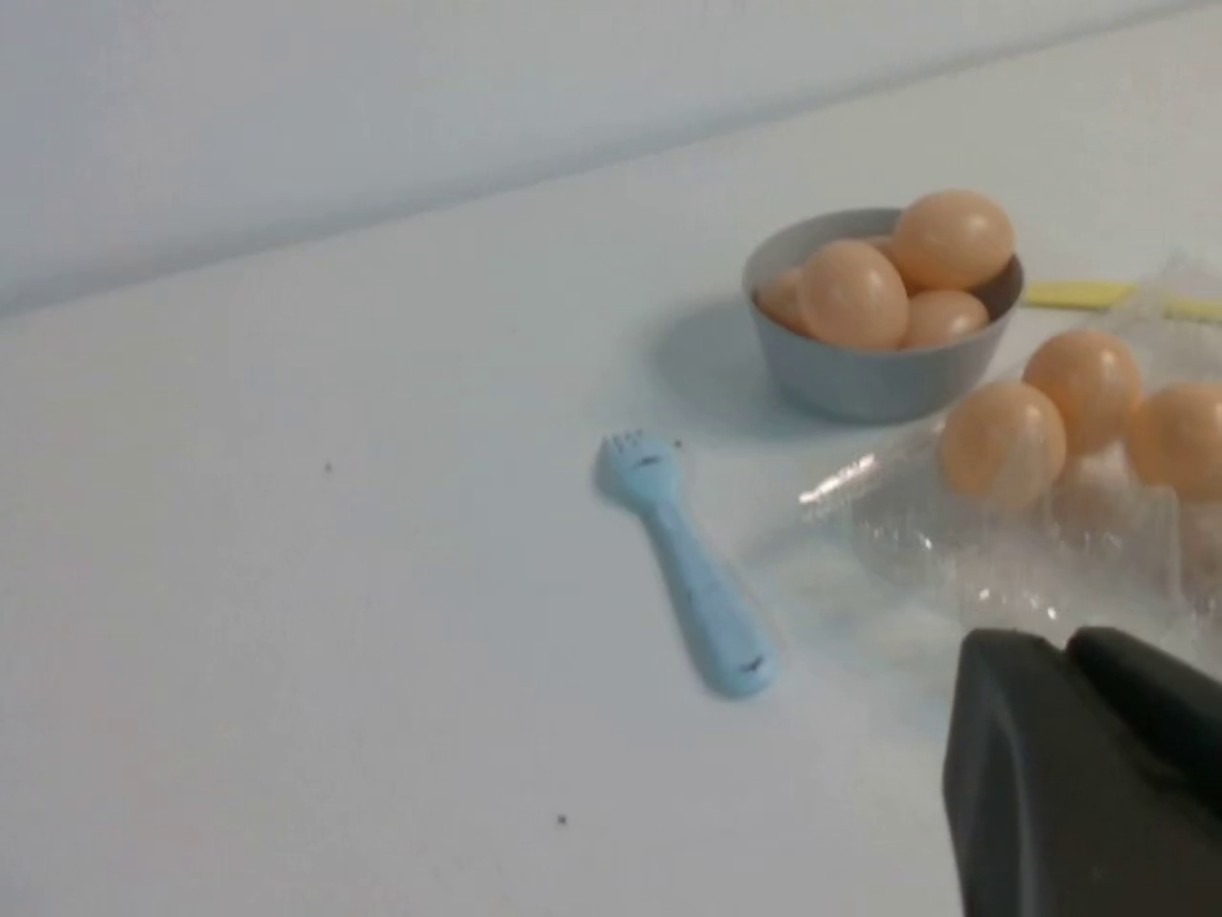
If the camera were level and pointing due north, would the box at (917, 547) be toward the west or east?
Answer:
east
What sign is the egg at (1001, 442)'s horizontal offset from centre if rightward counts as positive, positive or negative?
Answer:
positive
